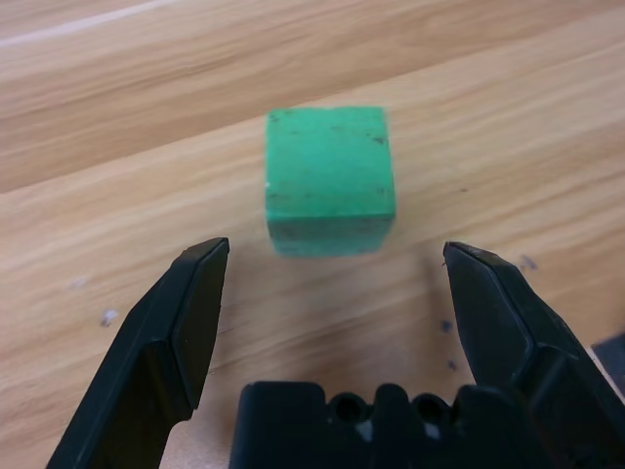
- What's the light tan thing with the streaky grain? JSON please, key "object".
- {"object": "wooden surface"}
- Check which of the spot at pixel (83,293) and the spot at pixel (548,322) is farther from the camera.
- I think the spot at pixel (83,293).
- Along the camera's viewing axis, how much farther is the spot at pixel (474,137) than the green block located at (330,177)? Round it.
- It's 6 cm farther away.
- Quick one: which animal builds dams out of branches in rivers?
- Beavers build dams out of branches.
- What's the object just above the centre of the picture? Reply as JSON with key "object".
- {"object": "green block"}
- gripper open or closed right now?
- The gripper is open.
